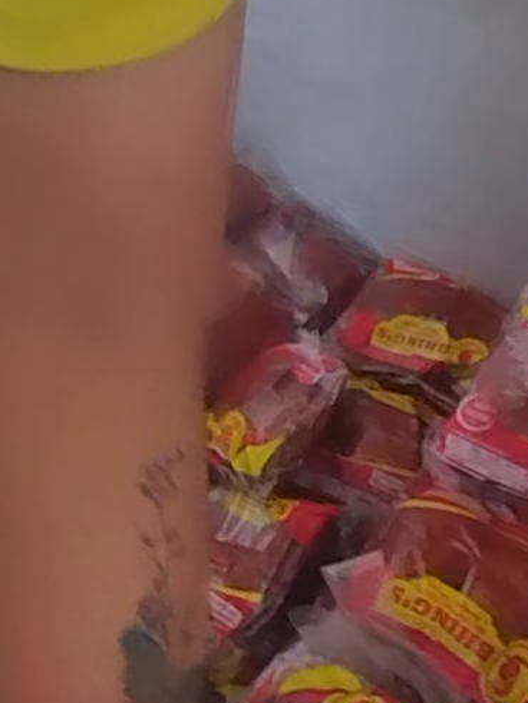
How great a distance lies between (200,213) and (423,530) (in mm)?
193

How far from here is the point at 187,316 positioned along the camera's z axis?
0.25 meters

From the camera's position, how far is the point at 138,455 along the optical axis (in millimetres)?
238

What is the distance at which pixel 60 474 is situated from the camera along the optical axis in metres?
0.24

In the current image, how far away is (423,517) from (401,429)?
151 millimetres

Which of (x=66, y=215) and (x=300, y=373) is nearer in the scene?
(x=66, y=215)

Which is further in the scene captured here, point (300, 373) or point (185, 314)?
point (300, 373)

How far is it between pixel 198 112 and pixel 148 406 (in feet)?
0.26

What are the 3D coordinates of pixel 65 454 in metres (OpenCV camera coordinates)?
(-0.056, 0.029, 0.240)

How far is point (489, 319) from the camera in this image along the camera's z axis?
558mm

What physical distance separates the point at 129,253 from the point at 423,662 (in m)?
0.21

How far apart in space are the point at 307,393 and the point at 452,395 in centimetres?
9.6

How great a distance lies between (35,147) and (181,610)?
0.437 ft

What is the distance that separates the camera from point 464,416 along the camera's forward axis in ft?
1.31

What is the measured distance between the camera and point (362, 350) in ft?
1.84

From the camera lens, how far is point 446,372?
1.750 feet

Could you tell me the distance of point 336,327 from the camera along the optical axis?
568 millimetres

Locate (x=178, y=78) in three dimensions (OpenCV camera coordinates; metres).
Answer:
(-0.022, -0.070, 0.234)

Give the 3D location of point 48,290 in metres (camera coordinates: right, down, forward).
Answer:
(-0.059, -0.016, 0.241)

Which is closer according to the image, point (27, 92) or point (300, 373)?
point (27, 92)

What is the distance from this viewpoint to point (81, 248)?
240 mm
